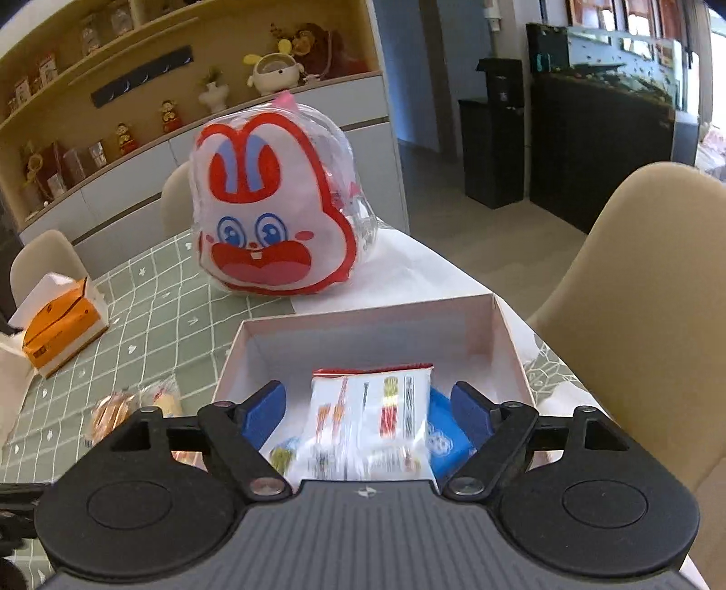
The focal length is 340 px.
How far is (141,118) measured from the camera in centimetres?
102.9

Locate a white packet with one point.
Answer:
[372, 413]

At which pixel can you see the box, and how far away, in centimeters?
[505, 338], 21.3 centimeters

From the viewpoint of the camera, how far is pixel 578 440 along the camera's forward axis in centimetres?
6.6

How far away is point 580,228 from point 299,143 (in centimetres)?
201.3

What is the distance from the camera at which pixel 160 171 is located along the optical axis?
100.9 centimetres

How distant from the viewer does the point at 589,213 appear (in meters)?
1.62

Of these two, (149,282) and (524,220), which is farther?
(524,220)

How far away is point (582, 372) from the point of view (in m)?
0.52

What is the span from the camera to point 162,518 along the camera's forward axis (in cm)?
4.0

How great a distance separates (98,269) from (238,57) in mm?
1052

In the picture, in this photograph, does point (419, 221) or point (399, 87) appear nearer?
point (419, 221)

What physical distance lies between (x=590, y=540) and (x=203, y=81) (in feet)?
5.17

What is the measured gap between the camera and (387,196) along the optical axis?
141.9 cm

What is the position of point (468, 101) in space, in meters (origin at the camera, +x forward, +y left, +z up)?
(1.761, -0.636, 1.282)

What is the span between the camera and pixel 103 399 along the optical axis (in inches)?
11.72

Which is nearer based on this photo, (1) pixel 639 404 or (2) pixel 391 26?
(1) pixel 639 404

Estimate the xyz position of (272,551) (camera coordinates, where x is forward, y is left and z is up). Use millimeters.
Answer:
(38, 13, -35)

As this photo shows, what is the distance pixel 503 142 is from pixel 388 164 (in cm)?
98.7
